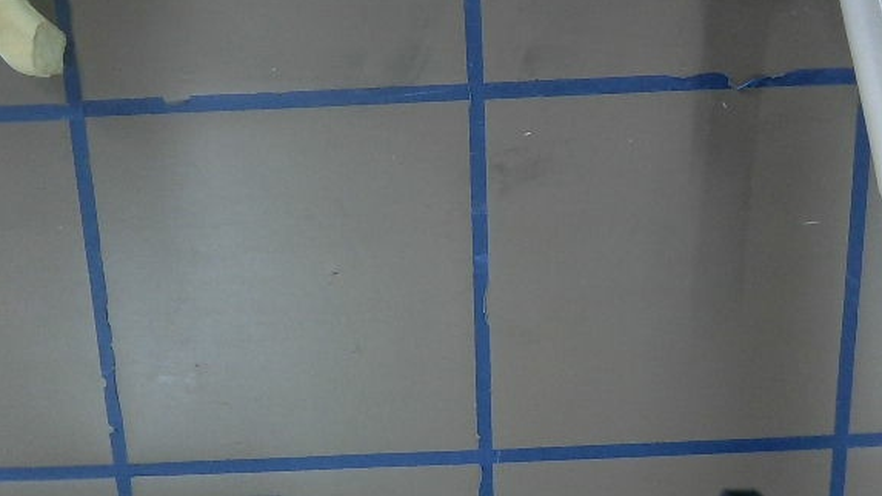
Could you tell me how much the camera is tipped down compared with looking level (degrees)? approximately 79 deg
